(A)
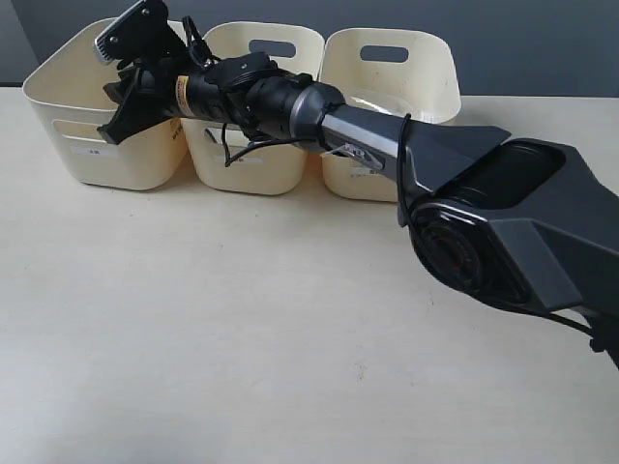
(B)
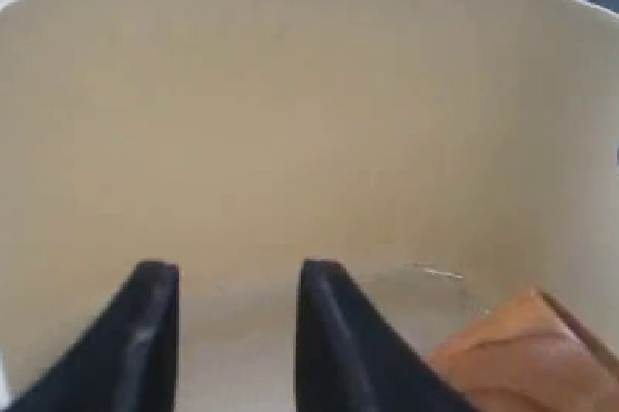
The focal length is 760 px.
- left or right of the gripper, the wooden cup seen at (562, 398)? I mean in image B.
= right
